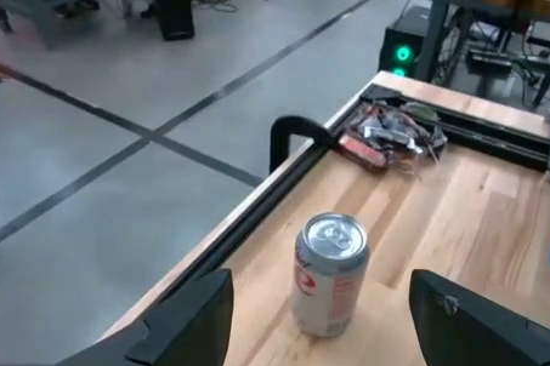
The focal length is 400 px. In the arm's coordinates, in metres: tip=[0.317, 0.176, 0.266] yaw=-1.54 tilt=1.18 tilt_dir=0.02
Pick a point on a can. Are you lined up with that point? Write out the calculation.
Can: at (332, 246)
Where the gripper would land if lowered vertically: below the picture
Offset right in the picture ~ 0.026 m
Offset up in the picture ~ 0.159 m
Picture right, in the arm's axes = (cos(yaw), sin(yaw)) = (cos(-1.54), sin(-1.54)) = (0.031, -1.000)
Picture up, in the arm's axes = (-sin(yaw), cos(yaw)) = (1.000, 0.031)
Move = offset right * picture right + offset up * picture up = 0.026 * (0.031, -1.000) + 0.159 * (1.000, 0.031) = (0.160, -0.021) m
Goal = tip + move = (0.317, 0.176) + (0.160, -0.021) = (0.477, 0.155) m
Distance to move = sqrt(0.160**2 + (-0.021)**2) = 0.161 m
Lined up (within 0.02 m)? 0.161 >= 0.02, so no
